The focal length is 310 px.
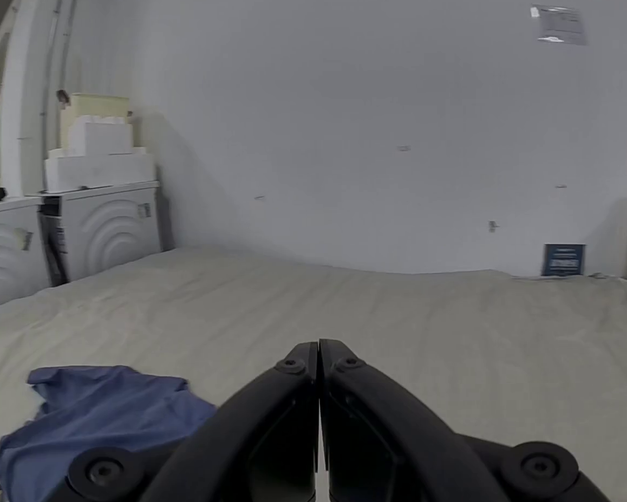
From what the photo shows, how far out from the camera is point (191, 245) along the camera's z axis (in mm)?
1621

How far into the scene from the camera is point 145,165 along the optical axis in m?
1.44

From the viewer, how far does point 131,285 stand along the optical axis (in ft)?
3.22

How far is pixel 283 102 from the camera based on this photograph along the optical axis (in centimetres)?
120.0

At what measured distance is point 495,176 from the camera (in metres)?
0.96

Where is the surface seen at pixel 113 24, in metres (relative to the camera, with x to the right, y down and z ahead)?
(-1.522, -1.599, 1.526)

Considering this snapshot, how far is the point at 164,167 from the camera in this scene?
158.1cm

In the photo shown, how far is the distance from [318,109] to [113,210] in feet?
3.43

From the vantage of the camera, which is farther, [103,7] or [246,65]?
[103,7]

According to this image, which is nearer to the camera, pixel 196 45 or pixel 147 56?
pixel 196 45

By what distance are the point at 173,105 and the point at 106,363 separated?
1406 millimetres

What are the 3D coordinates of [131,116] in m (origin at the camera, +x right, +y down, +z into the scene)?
(-1.175, -0.816, 1.615)

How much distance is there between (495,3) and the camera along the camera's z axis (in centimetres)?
75.4

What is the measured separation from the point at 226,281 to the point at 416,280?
65.8 cm

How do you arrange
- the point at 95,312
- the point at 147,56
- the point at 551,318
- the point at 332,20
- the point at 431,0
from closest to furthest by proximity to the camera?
the point at 551,318
the point at 95,312
the point at 431,0
the point at 332,20
the point at 147,56

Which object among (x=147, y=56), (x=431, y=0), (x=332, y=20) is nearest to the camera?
(x=431, y=0)

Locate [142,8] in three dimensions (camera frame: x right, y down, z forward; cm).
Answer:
(-116.5, -154.2, 138.3)

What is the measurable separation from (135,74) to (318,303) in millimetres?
1811

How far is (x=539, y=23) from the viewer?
2.329ft

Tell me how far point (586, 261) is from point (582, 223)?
15.4 centimetres

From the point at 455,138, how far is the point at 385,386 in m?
1.12

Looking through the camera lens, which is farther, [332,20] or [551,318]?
[332,20]

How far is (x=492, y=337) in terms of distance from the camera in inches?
24.36
